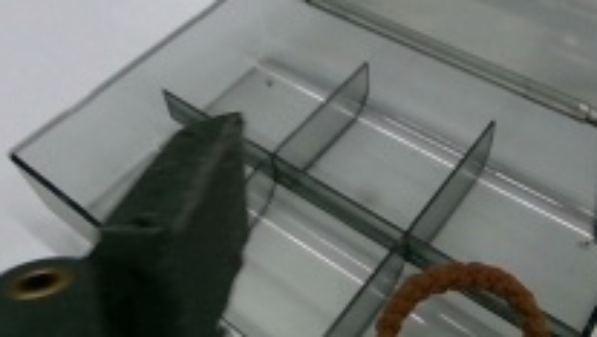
From the camera's point of view, is the lid near (506, 36) or point (506, 194) farther away?
Answer: The lid near (506, 36).
Where along the depth axis is the open box near (191, 79), counting from the camera?
Answer: 26.7 centimeters.
How far does point (165, 44) lie from the point of view of this shot?
Answer: 24.5 centimeters.
Checking: how far is the open box near (191, 79) from the lid near (506, 36)?
Answer: 14.8 centimeters.
What's the straight distance from point (367, 197) over to point (93, 188)?
Answer: 10.7 centimeters.
In this photo, does point (93, 188) lie less than 50 centimeters from the point the shot was taken from?
Answer: Yes.
